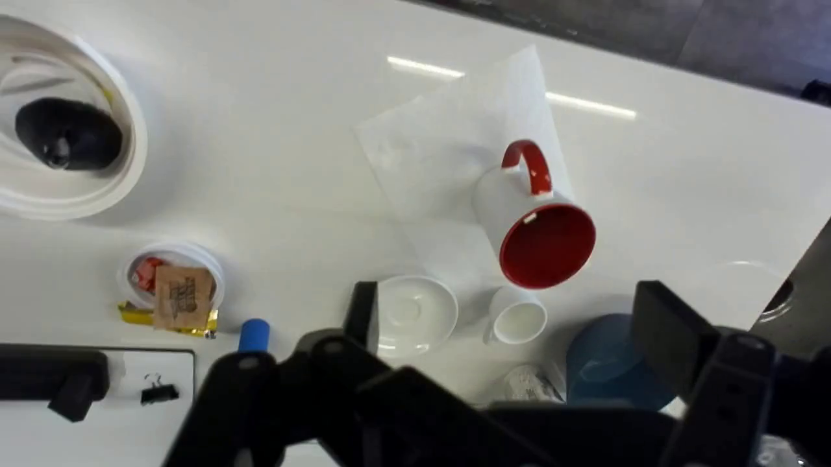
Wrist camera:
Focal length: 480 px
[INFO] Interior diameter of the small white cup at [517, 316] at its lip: 0.058 m
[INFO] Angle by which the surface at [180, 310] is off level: 27 degrees
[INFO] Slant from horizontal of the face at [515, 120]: 0 degrees
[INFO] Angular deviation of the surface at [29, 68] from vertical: 86 degrees
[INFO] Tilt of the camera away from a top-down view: 32 degrees
